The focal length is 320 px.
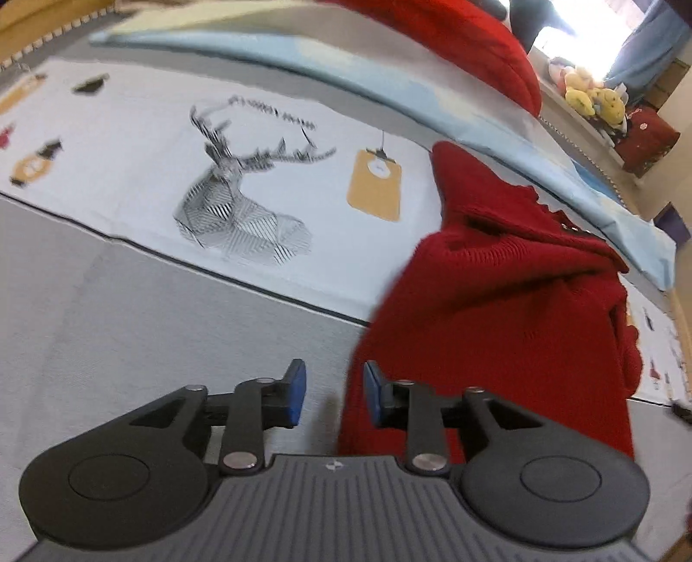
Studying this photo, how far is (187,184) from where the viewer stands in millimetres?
280

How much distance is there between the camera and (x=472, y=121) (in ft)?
1.78

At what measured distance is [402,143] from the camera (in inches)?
17.21

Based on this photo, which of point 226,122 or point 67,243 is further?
point 226,122

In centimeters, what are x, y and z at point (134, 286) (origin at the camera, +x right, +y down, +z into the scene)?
(-15.8, -0.2, 21.9)

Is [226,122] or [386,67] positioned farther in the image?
[386,67]

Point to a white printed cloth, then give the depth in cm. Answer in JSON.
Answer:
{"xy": [241, 208], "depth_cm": 28.7}

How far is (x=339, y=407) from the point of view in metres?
0.23

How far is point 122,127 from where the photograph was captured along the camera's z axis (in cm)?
28.8

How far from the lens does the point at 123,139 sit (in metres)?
0.28

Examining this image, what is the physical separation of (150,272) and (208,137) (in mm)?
183

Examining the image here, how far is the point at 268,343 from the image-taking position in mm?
236

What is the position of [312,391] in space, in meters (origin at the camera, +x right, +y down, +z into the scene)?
(-0.018, 0.075, 0.229)

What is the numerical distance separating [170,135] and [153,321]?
8.89 inches

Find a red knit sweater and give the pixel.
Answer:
(497,311)

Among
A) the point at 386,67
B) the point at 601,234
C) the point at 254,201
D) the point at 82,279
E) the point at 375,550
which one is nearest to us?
the point at 375,550

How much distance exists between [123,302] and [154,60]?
0.45 m

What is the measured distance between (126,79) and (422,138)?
0.48m

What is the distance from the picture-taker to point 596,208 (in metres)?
0.59
